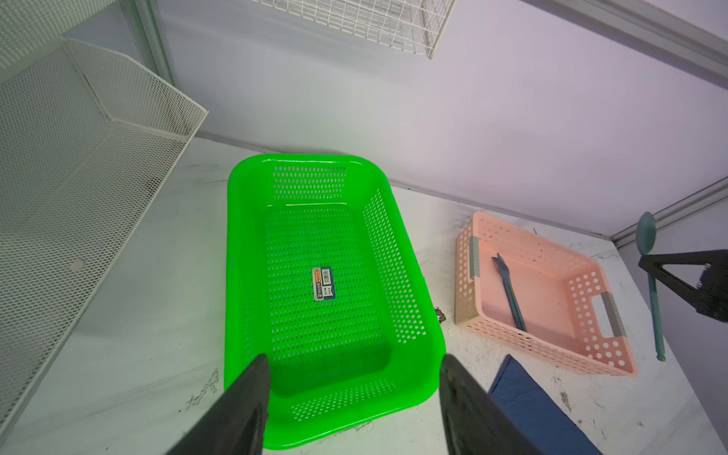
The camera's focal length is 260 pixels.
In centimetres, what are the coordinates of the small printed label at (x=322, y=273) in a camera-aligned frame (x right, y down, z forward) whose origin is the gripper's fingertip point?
-6.0, 3.0, 34.8
